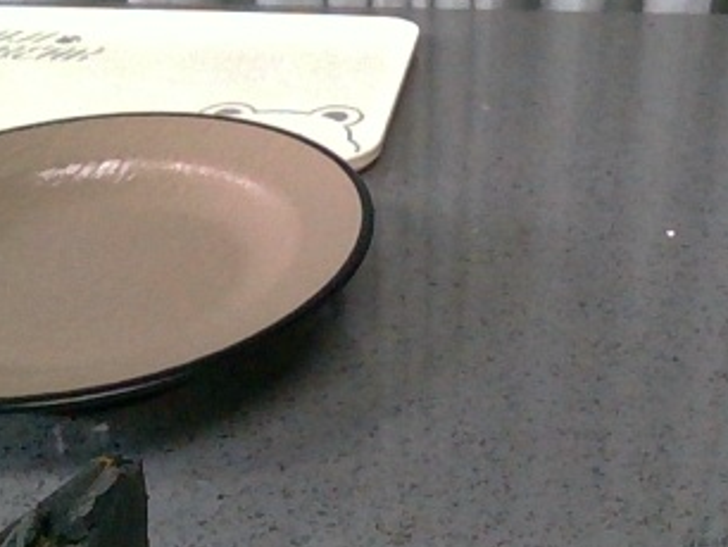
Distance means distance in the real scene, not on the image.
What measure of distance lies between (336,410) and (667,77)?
41.4 cm

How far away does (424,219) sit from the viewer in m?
0.47

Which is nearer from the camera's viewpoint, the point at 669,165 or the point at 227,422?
the point at 227,422

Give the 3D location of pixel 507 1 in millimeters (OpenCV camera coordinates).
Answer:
(122, -230, 792)

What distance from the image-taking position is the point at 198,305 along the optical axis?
36.9cm

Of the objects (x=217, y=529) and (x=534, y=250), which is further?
(x=534, y=250)

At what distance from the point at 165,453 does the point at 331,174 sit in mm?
141

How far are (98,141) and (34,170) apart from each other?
3.2 cm

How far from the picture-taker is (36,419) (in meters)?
0.35

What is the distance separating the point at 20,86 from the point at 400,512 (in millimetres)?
467

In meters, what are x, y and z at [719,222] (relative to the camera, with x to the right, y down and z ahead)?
(0.175, -0.025, 0.455)

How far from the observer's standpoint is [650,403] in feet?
1.11

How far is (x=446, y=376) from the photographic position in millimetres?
357

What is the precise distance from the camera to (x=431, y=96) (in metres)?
0.62

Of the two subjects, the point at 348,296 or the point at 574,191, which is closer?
the point at 348,296

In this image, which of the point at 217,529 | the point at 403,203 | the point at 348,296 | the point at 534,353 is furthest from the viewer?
the point at 403,203

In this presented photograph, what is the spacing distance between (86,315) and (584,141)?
311 millimetres

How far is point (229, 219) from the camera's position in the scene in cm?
41.9

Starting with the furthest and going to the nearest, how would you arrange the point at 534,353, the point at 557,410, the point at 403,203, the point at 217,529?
the point at 403,203
the point at 534,353
the point at 557,410
the point at 217,529

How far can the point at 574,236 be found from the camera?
17.67 inches

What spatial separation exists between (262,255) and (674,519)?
191 millimetres

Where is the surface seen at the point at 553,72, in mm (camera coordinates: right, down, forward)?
(133, -141, 658)

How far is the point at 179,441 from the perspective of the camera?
13.03 inches
